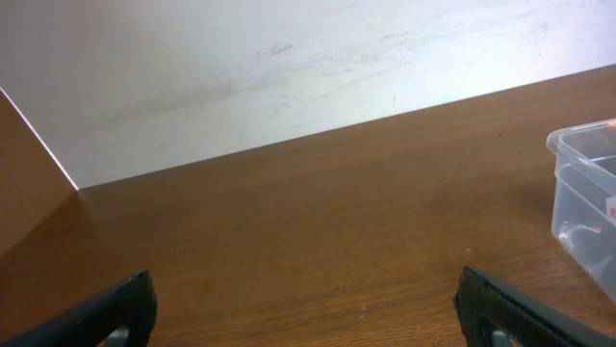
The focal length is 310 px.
**Question:** Estimate depth: the spot at pixel (225,140).
**Answer:** Around 63.6 cm.

**Question:** What's the range from the camera to the spot at pixel (115,157)?
**Answer:** Around 65.2 cm.

**Question:** What's the camera depth reading for the spot at pixel (573,189)?
**Answer:** Around 24.7 cm.

